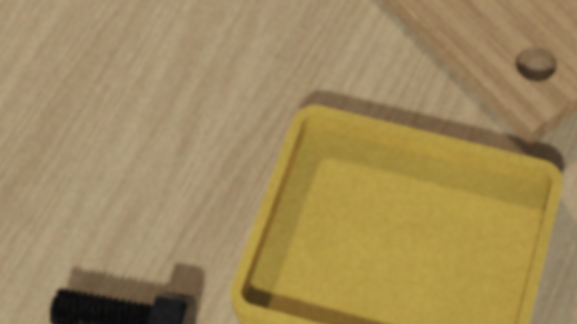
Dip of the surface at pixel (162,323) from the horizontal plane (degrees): 1
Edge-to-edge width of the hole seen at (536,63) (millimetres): 18
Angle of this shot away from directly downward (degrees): 29
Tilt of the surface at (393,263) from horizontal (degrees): 0
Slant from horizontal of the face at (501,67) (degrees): 0
